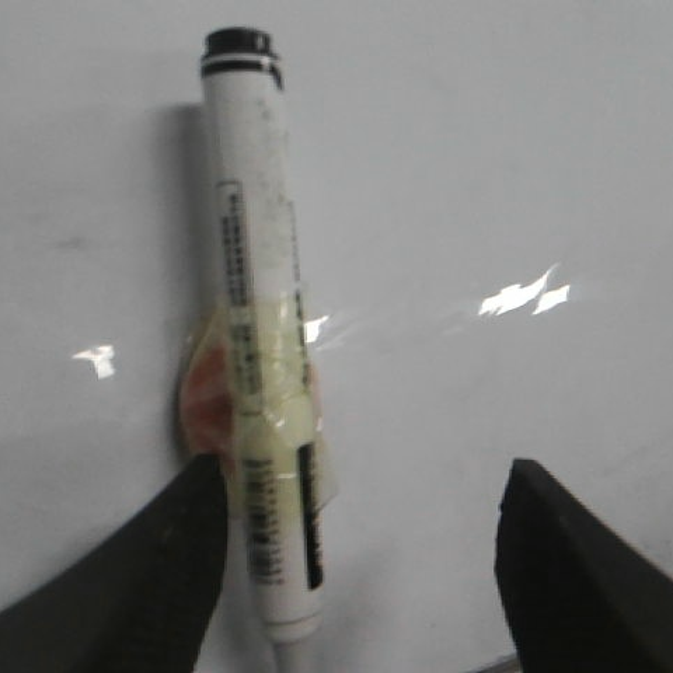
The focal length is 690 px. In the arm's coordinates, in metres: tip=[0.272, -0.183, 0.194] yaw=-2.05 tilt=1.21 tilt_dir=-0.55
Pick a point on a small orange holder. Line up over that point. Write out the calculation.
Small orange holder: pixel (205, 401)
Where the gripper would land: (336, 577)
Gap right in the picture ≈ -0.030 m
Gap up in the picture ≈ 0.021 m
Picture right, in the arm's axes = (cos(yaw), sin(yaw)) = (cos(-2.05), sin(-2.05)) = (-0.461, -0.887)
Picture up, in the arm's axes = (-sin(yaw), cos(yaw)) = (0.887, -0.461)
Move = gap right × picture right + gap up × picture up = -0.030 × (-0.461, -0.887) + 0.021 × (0.887, -0.461) = (0.032, 0.017) m
New position = tip + move = (0.272, -0.183) + (0.032, 0.017) = (0.304, -0.166) m
Distance to move = √(0.032² + 0.017²) = 0.036 m
Already lined up (within 0.02 m)? 0.036 ≥ 0.02, so no
